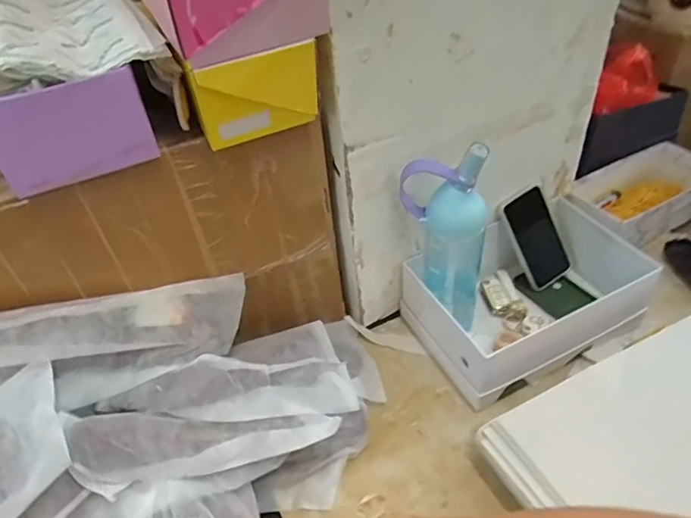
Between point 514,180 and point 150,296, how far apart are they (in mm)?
540

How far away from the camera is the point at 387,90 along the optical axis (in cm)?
56.1

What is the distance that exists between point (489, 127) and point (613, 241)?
0.843ft

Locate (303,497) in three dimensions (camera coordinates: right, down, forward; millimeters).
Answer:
(-51, 292, 627)

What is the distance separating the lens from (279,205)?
2.054 ft

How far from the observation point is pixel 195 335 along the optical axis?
59.2cm

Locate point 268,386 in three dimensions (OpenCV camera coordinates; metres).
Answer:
(-0.094, 0.155, 0.625)

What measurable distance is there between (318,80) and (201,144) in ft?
0.451

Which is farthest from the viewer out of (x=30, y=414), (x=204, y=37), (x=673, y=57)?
(x=673, y=57)

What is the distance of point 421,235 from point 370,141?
0.176 m

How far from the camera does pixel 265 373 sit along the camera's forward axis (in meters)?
0.624

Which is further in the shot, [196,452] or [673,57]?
[673,57]

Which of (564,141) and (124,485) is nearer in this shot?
(124,485)

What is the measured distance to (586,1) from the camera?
575 millimetres

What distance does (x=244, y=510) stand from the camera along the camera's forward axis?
1.817ft

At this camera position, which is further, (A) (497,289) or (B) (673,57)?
(B) (673,57)

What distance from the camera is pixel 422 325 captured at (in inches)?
30.08

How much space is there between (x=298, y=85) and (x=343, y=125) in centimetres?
7.8

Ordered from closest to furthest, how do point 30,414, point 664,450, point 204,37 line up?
point 204,37
point 30,414
point 664,450

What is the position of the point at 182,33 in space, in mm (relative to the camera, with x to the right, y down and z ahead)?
(-133, -184, 419)

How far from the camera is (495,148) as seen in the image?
744 millimetres

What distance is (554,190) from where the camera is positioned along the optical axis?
81.5 cm

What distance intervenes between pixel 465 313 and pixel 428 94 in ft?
1.122
